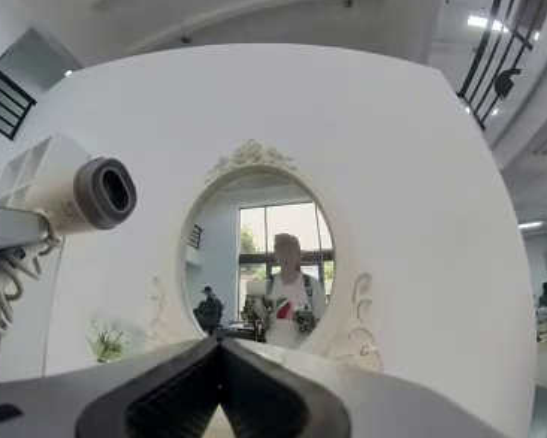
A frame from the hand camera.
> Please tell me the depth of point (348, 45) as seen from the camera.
3.869 m or so.
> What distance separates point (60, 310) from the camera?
That's 0.672 m.
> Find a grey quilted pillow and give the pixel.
This image doesn't seem to have a grey quilted pillow in it.
